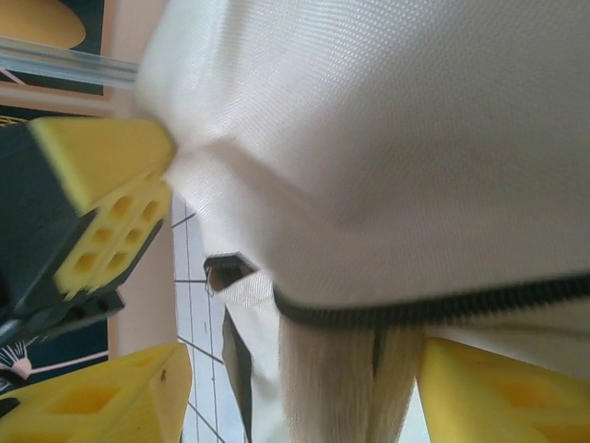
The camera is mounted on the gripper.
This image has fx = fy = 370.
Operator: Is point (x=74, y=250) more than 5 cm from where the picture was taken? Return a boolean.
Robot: true
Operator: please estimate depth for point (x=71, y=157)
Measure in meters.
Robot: about 0.110 m
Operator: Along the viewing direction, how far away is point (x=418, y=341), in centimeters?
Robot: about 9.0 cm
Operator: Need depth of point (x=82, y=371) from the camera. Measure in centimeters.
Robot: about 7.4 cm
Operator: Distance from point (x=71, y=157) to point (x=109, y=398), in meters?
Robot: about 0.075 m
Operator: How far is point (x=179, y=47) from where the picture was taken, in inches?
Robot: about 4.6 in
